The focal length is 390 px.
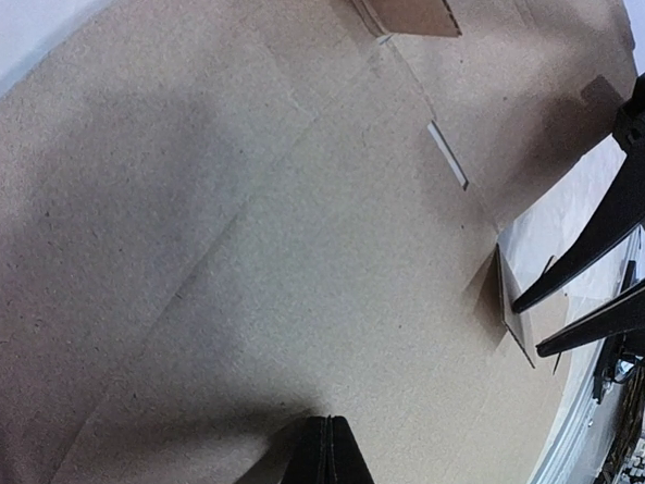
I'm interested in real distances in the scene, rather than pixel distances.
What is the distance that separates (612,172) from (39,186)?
0.43m

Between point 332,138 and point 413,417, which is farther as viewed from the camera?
point 413,417

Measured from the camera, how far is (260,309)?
0.274 feet

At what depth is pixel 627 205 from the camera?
0.10 m

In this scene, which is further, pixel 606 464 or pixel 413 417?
pixel 606 464

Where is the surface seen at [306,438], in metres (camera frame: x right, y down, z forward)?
(-0.004, 0.045, 0.080)

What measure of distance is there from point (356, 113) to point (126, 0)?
0.06 meters

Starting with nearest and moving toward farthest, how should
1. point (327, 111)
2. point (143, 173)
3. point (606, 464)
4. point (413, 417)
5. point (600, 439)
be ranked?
point (143, 173), point (327, 111), point (413, 417), point (600, 439), point (606, 464)

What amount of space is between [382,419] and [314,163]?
8.0 cm

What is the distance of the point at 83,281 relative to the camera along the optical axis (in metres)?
0.06

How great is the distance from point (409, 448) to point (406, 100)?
118mm

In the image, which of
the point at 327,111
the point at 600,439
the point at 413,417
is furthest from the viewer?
the point at 600,439

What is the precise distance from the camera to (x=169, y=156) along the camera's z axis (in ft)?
0.23

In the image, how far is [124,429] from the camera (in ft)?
0.22

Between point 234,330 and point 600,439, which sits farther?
point 600,439

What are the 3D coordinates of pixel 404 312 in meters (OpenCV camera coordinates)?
(0.024, 0.021, 0.112)

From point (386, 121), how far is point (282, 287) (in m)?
0.05

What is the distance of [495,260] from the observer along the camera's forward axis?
146 millimetres

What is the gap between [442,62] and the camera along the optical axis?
4.34 inches

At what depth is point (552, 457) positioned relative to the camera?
0.860 ft

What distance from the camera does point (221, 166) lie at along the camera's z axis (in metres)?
0.07

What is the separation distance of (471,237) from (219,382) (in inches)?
3.89

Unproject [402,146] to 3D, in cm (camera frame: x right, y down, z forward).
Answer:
(2.3, -2.7, 10.7)
